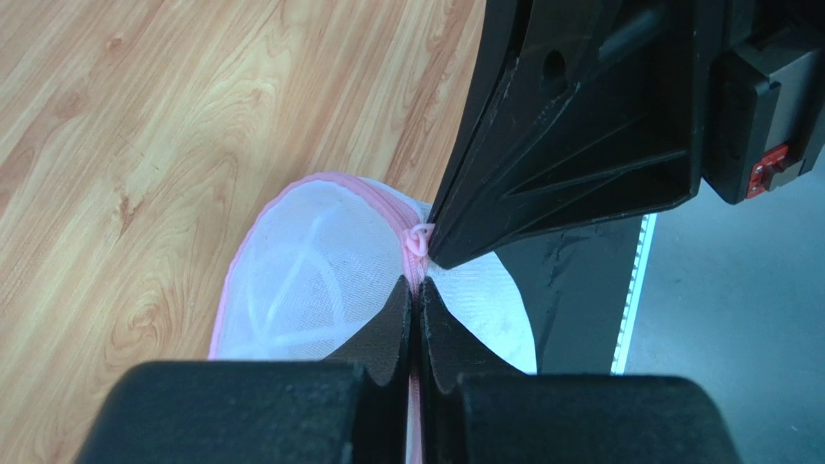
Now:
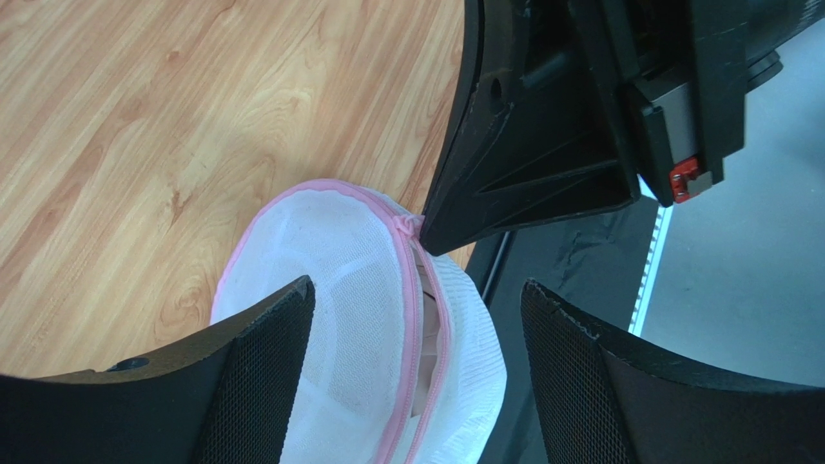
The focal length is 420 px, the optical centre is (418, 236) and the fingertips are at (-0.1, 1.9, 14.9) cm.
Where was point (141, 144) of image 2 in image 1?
[81, 144]
